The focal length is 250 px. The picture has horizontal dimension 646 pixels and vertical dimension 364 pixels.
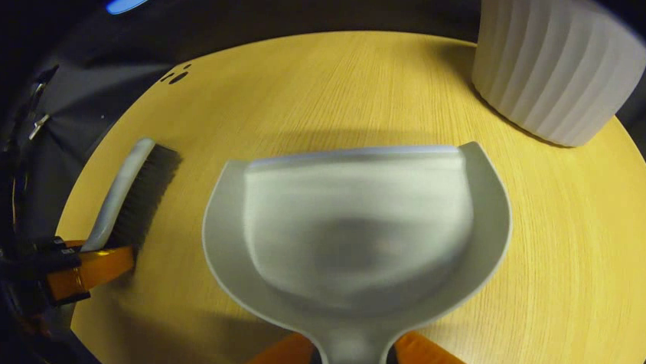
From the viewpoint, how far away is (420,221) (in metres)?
0.165

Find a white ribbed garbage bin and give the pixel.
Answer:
(550,60)

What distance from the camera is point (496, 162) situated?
0.185m

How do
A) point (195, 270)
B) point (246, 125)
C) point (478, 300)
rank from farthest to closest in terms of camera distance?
point (246, 125), point (195, 270), point (478, 300)

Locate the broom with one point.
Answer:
[137, 194]

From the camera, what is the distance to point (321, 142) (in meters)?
0.229

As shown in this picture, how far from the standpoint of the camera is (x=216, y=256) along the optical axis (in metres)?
0.147

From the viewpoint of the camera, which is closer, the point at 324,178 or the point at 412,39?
the point at 324,178

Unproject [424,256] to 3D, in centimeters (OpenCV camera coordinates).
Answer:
(7.0, 5.7, 15.1)

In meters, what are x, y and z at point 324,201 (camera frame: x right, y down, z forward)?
(0.001, 0.017, 0.189)

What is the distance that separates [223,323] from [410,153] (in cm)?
21.1

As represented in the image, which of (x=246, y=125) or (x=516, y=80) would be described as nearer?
(x=516, y=80)

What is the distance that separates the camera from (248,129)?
258 mm

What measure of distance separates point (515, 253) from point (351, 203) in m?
0.138

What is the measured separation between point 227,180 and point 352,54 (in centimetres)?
28.5

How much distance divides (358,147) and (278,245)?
0.386 feet

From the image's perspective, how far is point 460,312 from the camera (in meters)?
0.121

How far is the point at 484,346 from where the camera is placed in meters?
0.101

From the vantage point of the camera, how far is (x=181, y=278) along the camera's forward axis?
17.3 centimetres
